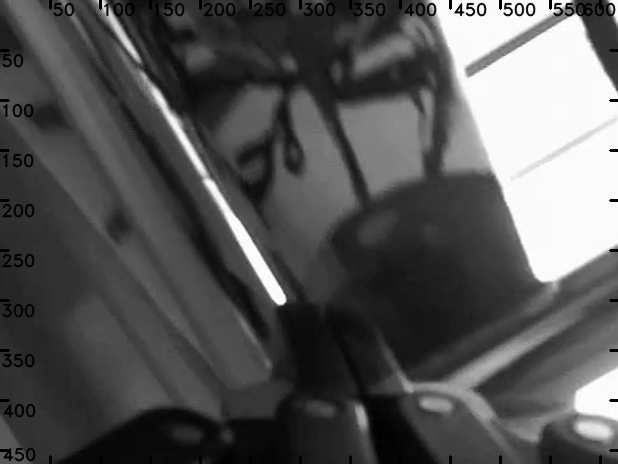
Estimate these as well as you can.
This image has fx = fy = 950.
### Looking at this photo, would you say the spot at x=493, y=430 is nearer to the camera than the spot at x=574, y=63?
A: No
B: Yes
B: Yes

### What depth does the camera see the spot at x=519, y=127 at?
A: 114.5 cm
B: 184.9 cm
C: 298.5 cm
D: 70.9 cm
A: 114.5 cm

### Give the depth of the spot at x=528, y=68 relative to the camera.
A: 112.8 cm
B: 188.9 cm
A: 112.8 cm

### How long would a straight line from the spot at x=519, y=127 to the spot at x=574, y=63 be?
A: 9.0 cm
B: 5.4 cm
A: 9.0 cm

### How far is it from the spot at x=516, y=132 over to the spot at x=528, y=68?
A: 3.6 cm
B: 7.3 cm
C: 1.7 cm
B: 7.3 cm

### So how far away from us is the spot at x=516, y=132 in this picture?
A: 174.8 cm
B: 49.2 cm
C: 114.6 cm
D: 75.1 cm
C: 114.6 cm

